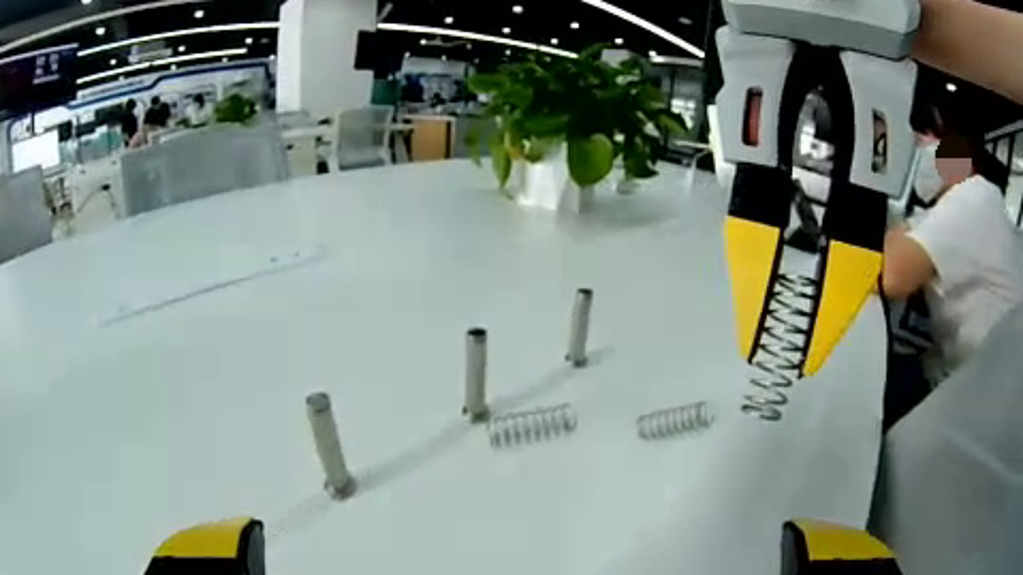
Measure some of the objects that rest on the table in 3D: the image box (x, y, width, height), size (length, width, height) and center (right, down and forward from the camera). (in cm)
metal cylindrical pin: [305, 393, 52, 105], [1.3, 0.6, 5.8], [-8.4, 7.5, 18.8] cm

